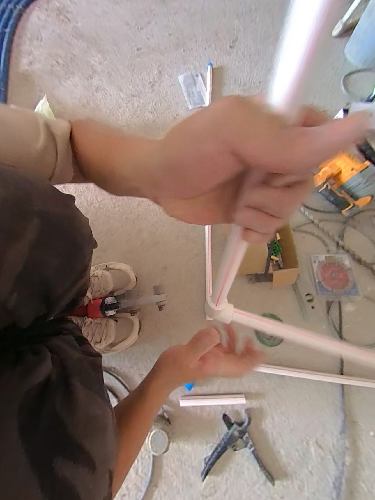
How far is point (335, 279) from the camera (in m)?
0.54
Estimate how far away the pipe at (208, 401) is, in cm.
46.8
